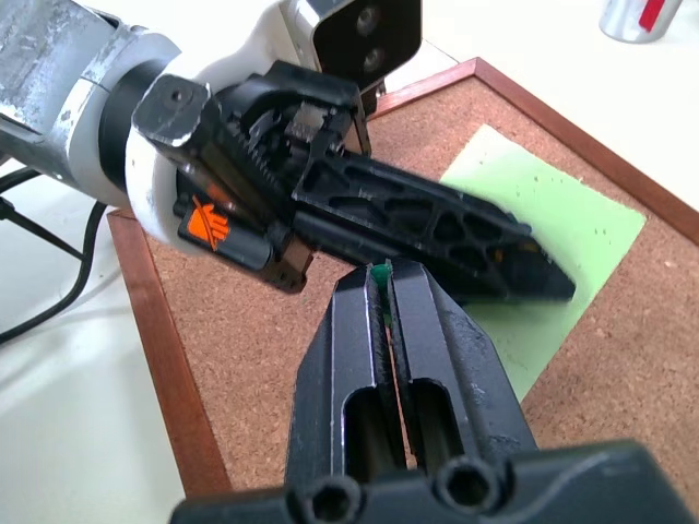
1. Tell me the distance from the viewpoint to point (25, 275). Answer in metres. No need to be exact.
The camera is 0.24 m from point (25, 275).
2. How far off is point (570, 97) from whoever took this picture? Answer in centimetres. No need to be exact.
About 29 cm.
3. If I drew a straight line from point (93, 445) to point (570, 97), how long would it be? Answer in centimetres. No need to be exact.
Looks like 34 cm.
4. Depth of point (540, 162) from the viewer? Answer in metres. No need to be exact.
That's 0.13 m.
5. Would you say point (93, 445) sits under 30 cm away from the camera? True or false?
True
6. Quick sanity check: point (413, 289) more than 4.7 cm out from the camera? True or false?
True
